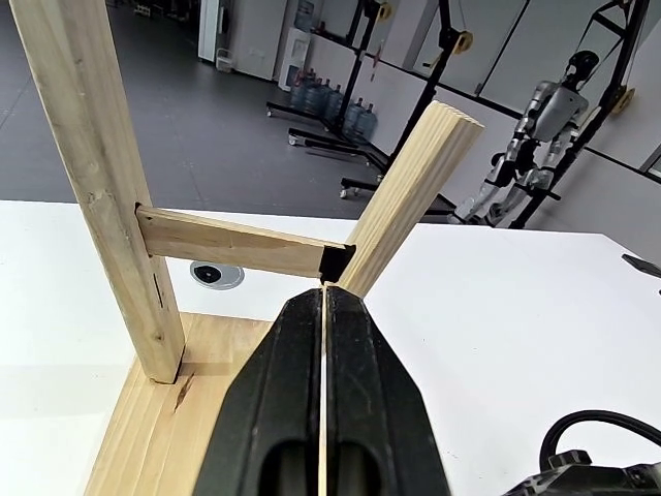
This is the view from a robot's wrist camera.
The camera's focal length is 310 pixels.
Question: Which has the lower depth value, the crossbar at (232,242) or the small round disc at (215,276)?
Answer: The crossbar

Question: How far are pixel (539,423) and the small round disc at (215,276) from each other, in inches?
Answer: 15.1 inches

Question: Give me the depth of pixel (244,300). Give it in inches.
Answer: 13.3 inches

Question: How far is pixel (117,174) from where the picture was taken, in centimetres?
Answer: 11.8 centimetres

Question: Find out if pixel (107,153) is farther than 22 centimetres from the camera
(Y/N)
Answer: N

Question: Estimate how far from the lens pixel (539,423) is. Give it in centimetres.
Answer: 33.3 centimetres

